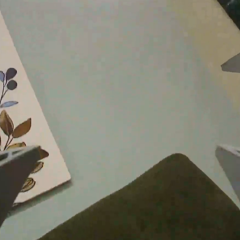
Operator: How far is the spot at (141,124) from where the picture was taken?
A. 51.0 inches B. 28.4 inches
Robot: A
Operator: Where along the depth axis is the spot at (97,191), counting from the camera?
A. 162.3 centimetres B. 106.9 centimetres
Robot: B
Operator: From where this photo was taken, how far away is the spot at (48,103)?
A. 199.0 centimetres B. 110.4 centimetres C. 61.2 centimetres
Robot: B
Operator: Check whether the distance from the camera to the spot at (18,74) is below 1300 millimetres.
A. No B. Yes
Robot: B
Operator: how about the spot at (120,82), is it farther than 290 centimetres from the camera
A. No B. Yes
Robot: A
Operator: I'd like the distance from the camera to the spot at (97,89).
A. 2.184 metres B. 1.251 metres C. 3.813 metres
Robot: B
